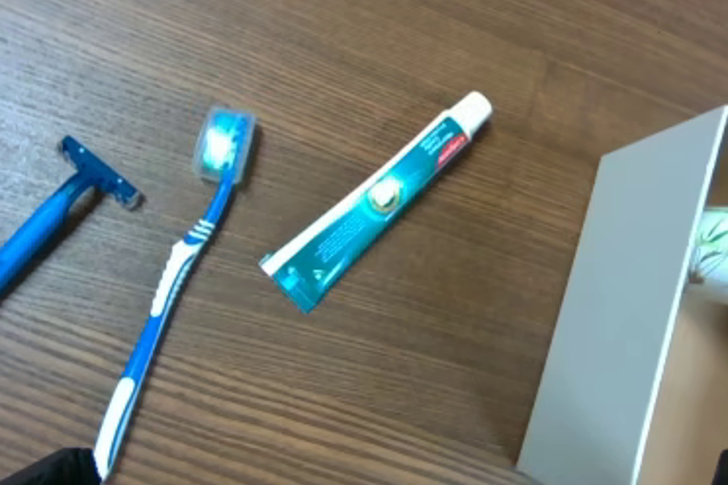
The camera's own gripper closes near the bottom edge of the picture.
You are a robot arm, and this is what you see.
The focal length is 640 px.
(1) Is the gap between the fingertips and the blue razor seen at (96, 175) smaller than 60 centimeters? Return a boolean.
Solution: true
